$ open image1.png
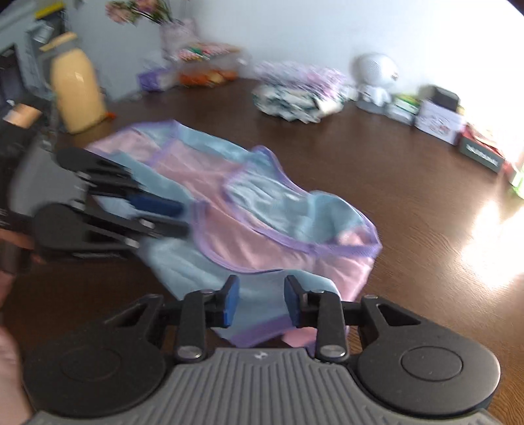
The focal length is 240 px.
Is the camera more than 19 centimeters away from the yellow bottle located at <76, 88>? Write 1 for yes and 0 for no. 1
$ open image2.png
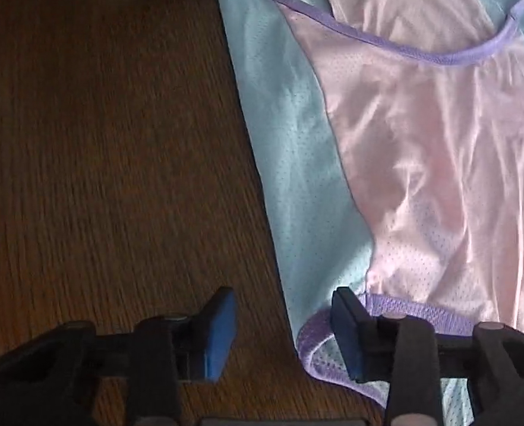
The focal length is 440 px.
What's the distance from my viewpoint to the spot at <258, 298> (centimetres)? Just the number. 18
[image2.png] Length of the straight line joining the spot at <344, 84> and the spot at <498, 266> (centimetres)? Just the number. 13
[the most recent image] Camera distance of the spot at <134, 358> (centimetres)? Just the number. 8
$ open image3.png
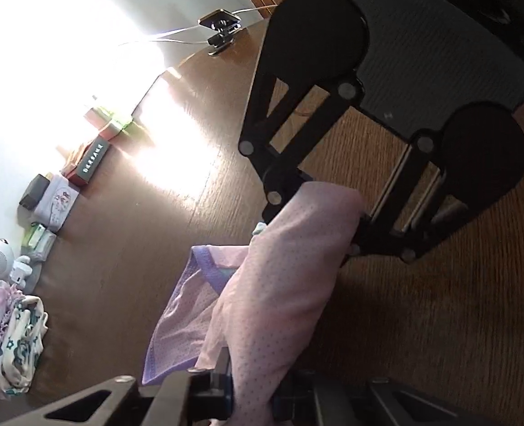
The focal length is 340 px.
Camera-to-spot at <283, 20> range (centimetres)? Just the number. 12
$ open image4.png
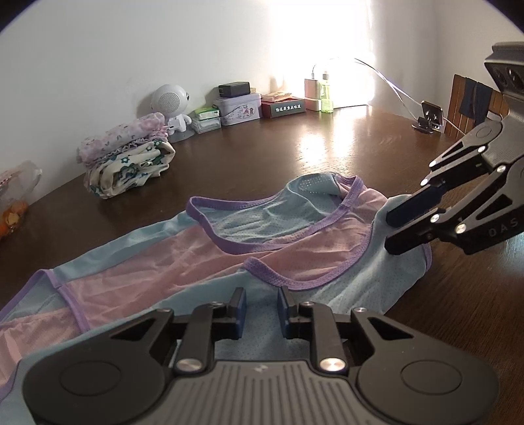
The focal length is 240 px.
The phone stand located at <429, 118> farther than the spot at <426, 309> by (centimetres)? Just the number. 31
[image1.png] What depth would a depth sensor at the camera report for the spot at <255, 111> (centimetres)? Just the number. 47
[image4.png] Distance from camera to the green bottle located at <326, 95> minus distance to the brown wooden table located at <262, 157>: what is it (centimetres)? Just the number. 16
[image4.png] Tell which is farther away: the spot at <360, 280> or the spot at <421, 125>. spot at <421, 125>
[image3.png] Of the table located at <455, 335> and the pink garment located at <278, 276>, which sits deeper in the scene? table
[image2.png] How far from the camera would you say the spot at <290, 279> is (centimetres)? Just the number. 18
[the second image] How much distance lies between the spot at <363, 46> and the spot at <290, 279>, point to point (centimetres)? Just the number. 14
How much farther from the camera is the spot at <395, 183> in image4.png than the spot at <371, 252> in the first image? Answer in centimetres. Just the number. 9
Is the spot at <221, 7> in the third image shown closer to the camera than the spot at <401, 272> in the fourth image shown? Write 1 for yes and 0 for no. 0
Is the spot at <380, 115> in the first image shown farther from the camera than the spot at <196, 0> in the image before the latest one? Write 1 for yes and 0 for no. 0
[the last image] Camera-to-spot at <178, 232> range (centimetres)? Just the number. 23
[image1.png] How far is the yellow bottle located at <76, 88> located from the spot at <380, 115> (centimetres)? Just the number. 80
